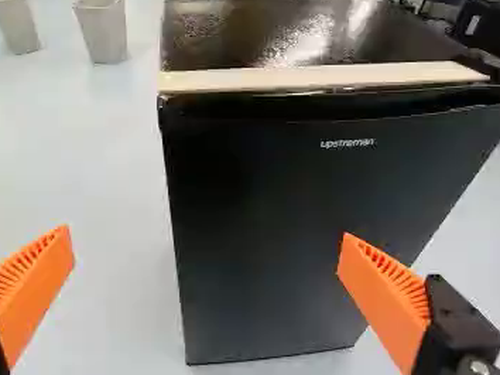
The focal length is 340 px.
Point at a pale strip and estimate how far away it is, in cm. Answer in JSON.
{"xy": [324, 78], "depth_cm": 42.8}
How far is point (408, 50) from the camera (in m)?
0.499
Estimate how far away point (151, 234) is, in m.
1.181
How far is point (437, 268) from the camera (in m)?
1.111
